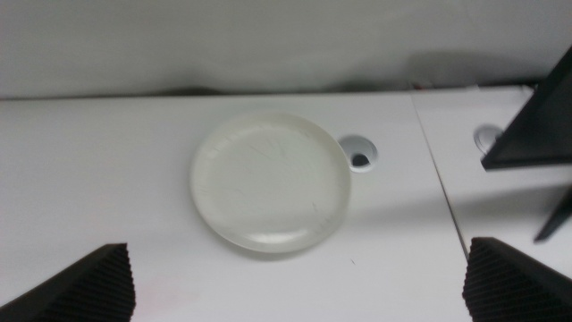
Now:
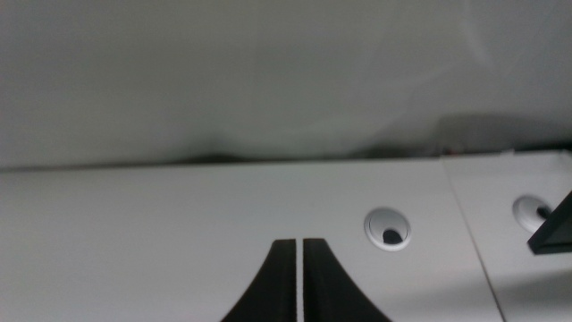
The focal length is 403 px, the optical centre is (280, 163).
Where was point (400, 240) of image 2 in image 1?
[368, 163]
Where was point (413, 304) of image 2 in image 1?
[378, 218]
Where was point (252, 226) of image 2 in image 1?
[231, 152]
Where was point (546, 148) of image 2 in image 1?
[509, 85]
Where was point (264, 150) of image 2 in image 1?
[242, 84]
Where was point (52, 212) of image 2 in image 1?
[35, 139]
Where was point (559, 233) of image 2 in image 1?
[508, 150]
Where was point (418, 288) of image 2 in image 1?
[383, 205]
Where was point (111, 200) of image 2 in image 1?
[93, 129]
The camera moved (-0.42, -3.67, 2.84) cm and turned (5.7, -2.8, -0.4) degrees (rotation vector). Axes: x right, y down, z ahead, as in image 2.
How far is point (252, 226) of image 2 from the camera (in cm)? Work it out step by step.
Match in image 1: (231, 152)
Lens distortion: small
With the camera's turn undone = (231, 152) rotated by (-5.7, 2.8, 0.4) degrees = (251, 192)
Disparity in y = 192 - 226 = -34 px
Pixels from centre = 192 - 163 = 29 px
Depth = (focal length * move down - pixels from centre * move ahead) / disparity = (403 * (-3.67) - 29 * 2.84) / (-34) = (-1479.01 - 82.36) / (-34) = -1561.37 / (-34) = 45.9 cm
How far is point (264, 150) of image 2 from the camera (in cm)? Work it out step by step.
Match in image 1: (242, 84)
Lens distortion: small
With the camera's turn undone = (242, 84) rotated by (-5.7, 2.8, 0.4) degrees = (263, 125)
Disparity in y = 125 - 150 = -25 px
Pixels from centre = 125 - 163 = -38 px
Depth = (focal length * move down - pixels from centre * move ahead) / disparity = (403 * (-3.67) - (-38) * 2.84) / (-25) = (-1479.01 - (-107.92)) / (-25) = -1371.09 / (-25) = 54.8 cm
